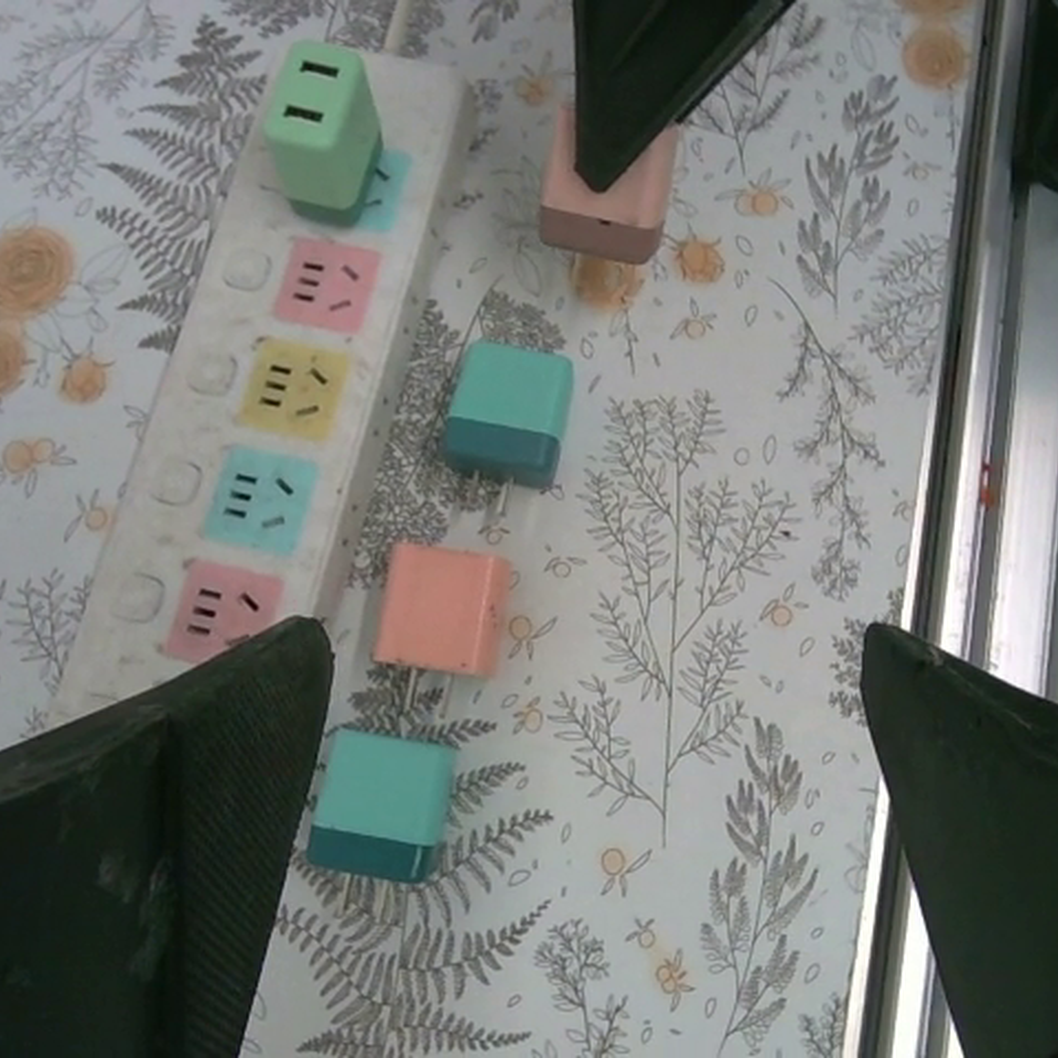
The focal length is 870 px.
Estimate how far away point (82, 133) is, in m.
0.367
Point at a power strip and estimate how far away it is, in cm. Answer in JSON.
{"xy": [252, 472], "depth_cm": 30.3}
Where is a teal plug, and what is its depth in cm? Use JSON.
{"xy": [320, 122], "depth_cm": 27.9}
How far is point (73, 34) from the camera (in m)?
0.377
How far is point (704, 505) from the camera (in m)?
0.330
